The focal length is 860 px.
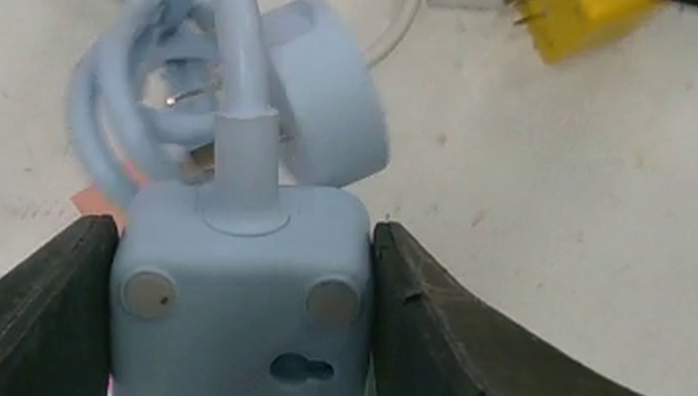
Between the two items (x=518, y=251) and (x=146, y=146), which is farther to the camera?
(x=518, y=251)

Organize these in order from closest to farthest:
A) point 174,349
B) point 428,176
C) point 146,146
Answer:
point 174,349
point 146,146
point 428,176

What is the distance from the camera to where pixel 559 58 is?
1.539 feet

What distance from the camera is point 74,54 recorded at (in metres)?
0.430

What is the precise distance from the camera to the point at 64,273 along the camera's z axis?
0.110 m

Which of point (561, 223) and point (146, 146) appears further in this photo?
point (561, 223)

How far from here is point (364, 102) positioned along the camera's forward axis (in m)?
0.163

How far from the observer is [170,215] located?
135mm

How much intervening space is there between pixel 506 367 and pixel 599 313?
387mm

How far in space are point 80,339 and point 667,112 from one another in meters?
0.428

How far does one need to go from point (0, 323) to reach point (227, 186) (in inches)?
1.87

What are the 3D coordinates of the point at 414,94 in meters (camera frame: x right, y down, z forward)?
(0.034, -0.055, 0.458)

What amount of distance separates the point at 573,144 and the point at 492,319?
1.264 feet

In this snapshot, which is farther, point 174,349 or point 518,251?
point 518,251

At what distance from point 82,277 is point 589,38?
1.238 feet

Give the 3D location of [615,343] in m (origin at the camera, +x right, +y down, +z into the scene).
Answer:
(0.133, 0.072, 0.453)

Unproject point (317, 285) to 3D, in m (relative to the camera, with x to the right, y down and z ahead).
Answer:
(-0.005, 0.013, 0.130)

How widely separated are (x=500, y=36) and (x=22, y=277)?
39.7 centimetres

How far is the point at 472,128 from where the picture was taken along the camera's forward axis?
18.12 inches

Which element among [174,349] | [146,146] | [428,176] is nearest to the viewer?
[174,349]

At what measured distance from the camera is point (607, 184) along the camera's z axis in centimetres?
46.8

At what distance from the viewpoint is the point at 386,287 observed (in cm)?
12.0

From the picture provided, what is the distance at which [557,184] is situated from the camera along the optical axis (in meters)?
0.463
